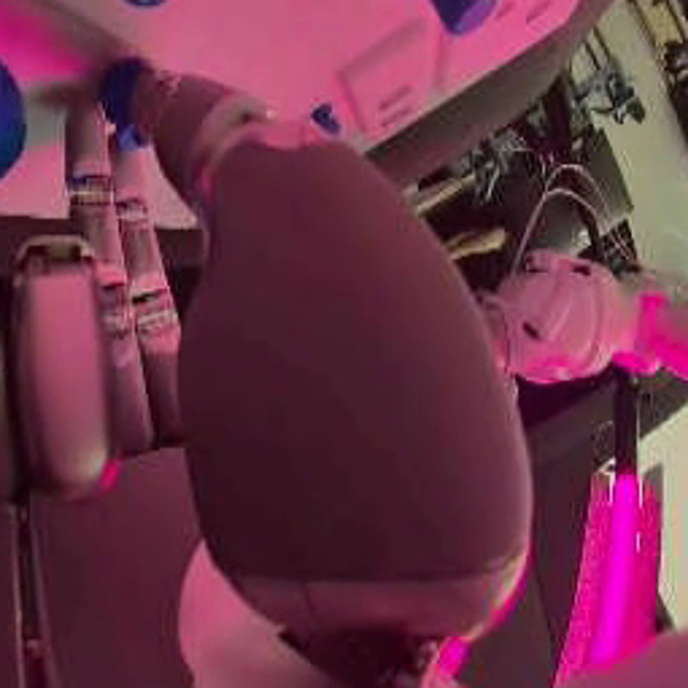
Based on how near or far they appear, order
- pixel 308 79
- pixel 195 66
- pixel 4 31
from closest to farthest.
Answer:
pixel 4 31 < pixel 195 66 < pixel 308 79

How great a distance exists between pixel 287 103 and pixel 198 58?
0.080 meters

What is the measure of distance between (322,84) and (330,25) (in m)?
0.051

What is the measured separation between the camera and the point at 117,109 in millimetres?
89

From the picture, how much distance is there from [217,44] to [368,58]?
9.6 centimetres

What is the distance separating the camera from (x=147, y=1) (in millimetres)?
50

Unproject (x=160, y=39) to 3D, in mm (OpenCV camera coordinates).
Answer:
(-52, -74, 83)

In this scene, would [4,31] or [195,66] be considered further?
[195,66]

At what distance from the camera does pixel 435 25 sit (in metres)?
0.170

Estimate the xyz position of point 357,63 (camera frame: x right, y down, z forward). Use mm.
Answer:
(14, -115, 169)

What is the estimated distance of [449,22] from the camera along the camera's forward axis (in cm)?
7.8

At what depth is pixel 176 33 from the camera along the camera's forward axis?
85mm

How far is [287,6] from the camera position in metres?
0.100

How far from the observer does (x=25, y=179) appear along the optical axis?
0.108m

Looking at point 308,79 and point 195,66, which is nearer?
point 195,66

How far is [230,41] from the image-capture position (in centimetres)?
10.3

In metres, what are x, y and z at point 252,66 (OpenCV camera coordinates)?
(-0.033, -0.089, 0.124)

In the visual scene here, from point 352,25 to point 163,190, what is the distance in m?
0.135

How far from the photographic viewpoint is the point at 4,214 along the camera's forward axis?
12.0cm

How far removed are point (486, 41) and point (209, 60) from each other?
0.211m

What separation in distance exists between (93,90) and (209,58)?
4.4 cm

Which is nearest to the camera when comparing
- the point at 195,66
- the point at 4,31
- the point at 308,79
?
the point at 4,31
